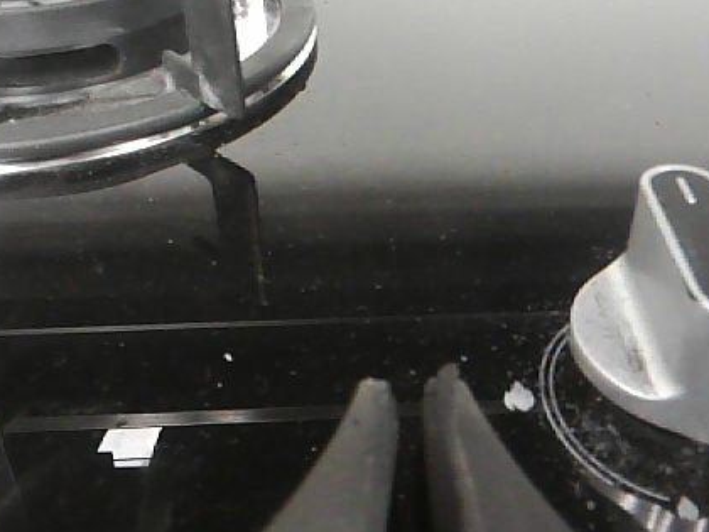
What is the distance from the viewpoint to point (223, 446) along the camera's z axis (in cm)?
17.0

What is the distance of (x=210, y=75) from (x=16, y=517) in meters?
0.142

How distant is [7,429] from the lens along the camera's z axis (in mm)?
176

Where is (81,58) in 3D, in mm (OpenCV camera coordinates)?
(-91, -69, 281)

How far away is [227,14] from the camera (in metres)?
0.236

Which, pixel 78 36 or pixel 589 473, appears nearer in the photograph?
pixel 589 473

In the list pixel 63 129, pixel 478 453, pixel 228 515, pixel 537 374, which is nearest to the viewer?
pixel 478 453

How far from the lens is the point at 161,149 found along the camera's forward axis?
259 millimetres

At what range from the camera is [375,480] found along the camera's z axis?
86mm

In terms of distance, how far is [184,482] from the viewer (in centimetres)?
16.3

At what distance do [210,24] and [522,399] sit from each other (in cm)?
14.2

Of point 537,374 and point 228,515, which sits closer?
point 228,515

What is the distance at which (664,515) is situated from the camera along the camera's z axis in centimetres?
14.9

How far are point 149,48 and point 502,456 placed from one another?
0.233 meters

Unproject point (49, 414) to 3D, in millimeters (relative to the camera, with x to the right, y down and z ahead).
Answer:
(-62, 30, 179)

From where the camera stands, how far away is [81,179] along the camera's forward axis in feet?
0.819

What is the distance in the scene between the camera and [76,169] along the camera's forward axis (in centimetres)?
25.3

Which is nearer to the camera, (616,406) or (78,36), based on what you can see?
(616,406)

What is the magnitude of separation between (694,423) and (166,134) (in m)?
0.178

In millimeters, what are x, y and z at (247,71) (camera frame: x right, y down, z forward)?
(-37, -67, 285)

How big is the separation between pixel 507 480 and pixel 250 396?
101 millimetres

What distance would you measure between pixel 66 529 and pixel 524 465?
0.272 feet

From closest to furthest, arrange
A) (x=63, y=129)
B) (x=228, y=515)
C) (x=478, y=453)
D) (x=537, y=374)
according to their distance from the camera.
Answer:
(x=478, y=453) → (x=228, y=515) → (x=537, y=374) → (x=63, y=129)
